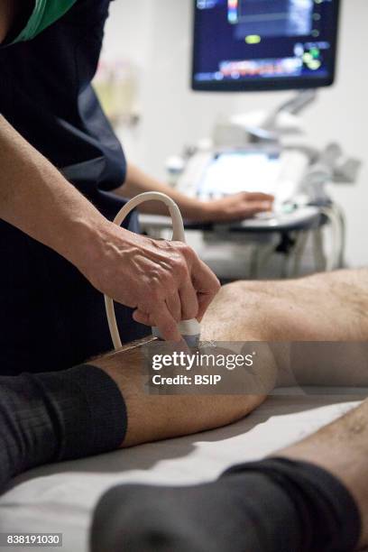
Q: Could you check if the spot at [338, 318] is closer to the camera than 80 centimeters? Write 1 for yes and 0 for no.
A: 0
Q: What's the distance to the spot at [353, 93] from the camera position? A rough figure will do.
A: Close to 296 centimeters.
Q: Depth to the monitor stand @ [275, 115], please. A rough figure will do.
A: 247 centimeters.
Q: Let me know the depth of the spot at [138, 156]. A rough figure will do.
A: About 336 centimeters from the camera.
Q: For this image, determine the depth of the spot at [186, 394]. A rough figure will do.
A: Roughly 119 centimeters from the viewpoint.
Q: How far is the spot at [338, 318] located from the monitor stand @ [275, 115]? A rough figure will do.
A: Somewhere around 119 centimeters.
